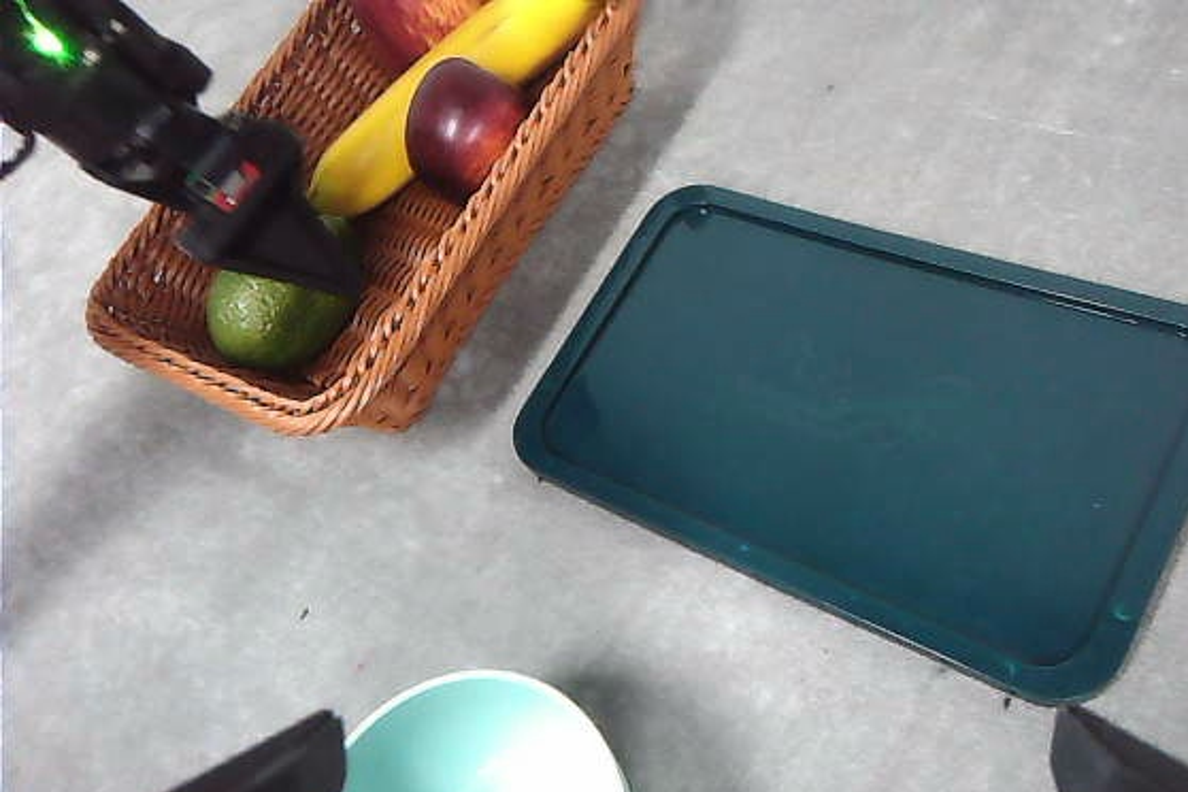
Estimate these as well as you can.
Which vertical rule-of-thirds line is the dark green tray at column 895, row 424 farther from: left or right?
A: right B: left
B
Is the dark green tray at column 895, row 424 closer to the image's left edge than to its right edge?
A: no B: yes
A
